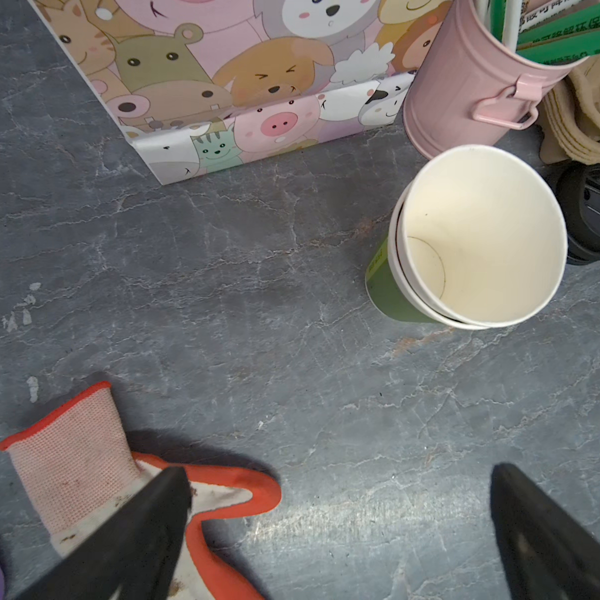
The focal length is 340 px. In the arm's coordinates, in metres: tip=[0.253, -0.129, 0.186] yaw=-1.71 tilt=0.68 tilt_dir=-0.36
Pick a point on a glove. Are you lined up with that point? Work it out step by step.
Glove: at (81, 467)
Where the gripper would land if lowered straight down: (291, 409)
Gap right in the picture ≈ -0.136 m
Gap up in the picture ≈ -0.029 m
Picture right, in the arm's axes = (cos(yaw), sin(yaw)) = (cos(-1.71), sin(-1.71)) = (-0.139, -0.990)
Picture up, in the arm's axes = (-sin(yaw), cos(yaw)) = (0.990, -0.139)
Move = gap right * picture right + gap up * picture up = -0.136 * (-0.139, -0.990) + (-0.029) * (0.990, -0.139) = (-0.010, 0.139) m
New position = tip + move = (0.253, -0.129) + (-0.010, 0.139) = (0.243, 0.010) m
Distance to move = sqrt((-0.010)^2 + 0.139^2) = 0.139 m
Lined up (within 0.02 m)? 0.139 >= 0.02, so no
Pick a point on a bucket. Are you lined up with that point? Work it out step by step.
Bucket: at (455, 89)
Where the gripper would land if lowered straight down: (291, 409)
Gap right in the picture ≈ 0.106 m
Gap up in the picture ≈ 0.214 m
Picture right, in the arm's axes = (cos(yaw), sin(yaw)) = (cos(-1.71), sin(-1.71)) = (-0.139, -0.990)
Picture up, in the arm's axes = (-sin(yaw), cos(yaw)) = (0.990, -0.139)
Move = gap right * picture right + gap up * picture up = 0.106 * (-0.139, -0.990) + 0.214 * (0.990, -0.139) = (0.197, -0.135) m
New position = tip + move = (0.253, -0.129) + (0.197, -0.135) = (0.450, -0.264) m
Distance to move = sqrt(0.197^2 + (-0.135)^2) = 0.239 m
Lined up (within 0.02 m)? 0.239 >= 0.02, so no
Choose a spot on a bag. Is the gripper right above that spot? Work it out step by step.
Bag: at (210, 77)
Where the gripper would land if lowered straight down: (291, 409)
Gap right in the picture ≈ -0.055 m
Gap up in the picture ≈ 0.174 m
Picture right, in the arm's axes = (cos(yaw), sin(yaw)) = (cos(-1.71), sin(-1.71)) = (-0.139, -0.990)
Picture up, in the arm's axes = (-sin(yaw), cos(yaw)) = (0.990, -0.139)
Move = gap right * picture right + gap up * picture up = -0.055 * (-0.139, -0.990) + 0.174 * (0.990, -0.139) = (0.180, 0.030) m
New position = tip + move = (0.253, -0.129) + (0.180, 0.030) = (0.433, -0.099) m
Distance to move = sqrt(0.180^2 + 0.030^2) = 0.182 m
Lined up (within 0.02 m)? 0.182 >= 0.02, so no
